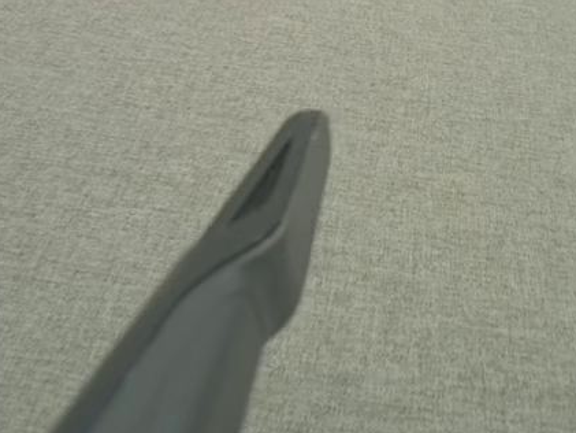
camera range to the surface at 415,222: 21.7cm.
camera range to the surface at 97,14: 28.9cm.
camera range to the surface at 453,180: 22.8cm.
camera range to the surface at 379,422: 18.0cm.
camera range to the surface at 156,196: 22.4cm.
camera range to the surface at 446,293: 20.1cm.
